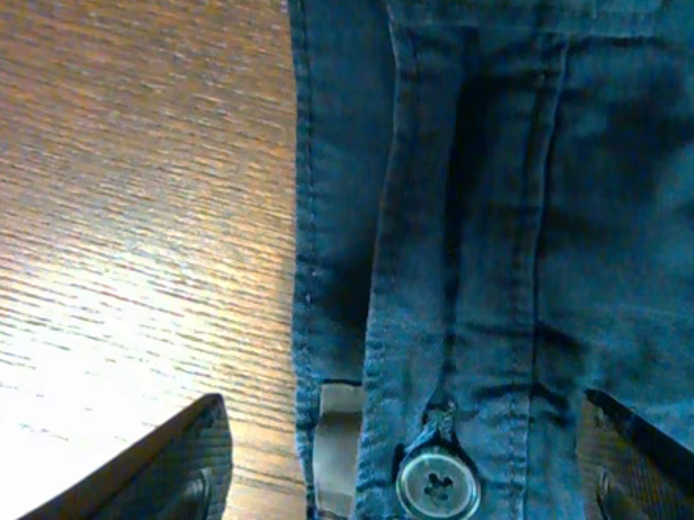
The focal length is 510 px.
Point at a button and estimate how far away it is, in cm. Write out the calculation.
Location: (439, 491)
Endpoints: (397, 482), (477, 482)
Size in the image = 477 - 397 = 80 px
Real size ≈ 1.8 cm
Distance from the camera = focal length * real size / size in the image = 510 * 1.8 / 80 = 11.5 cm
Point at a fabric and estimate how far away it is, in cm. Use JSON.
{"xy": [602, 127], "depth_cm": 9.7}
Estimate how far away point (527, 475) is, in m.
0.117
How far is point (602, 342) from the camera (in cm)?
10.8
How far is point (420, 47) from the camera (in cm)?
9.3
